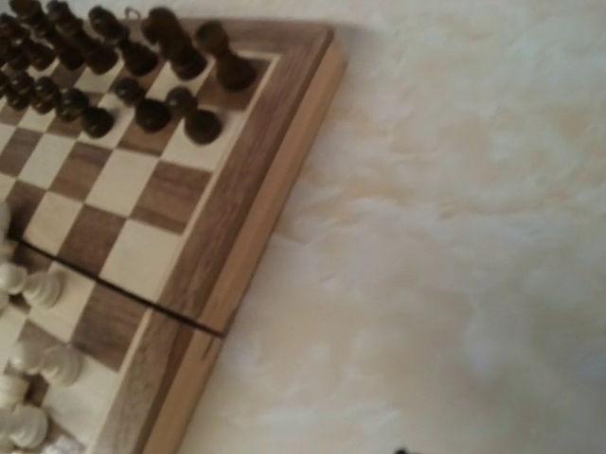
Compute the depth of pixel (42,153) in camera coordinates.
23.9 cm
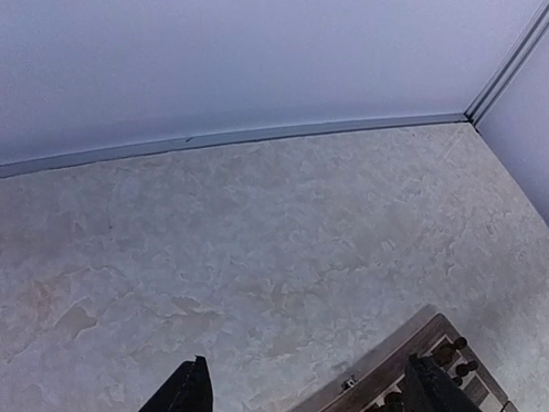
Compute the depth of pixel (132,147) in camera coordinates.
47.9 cm
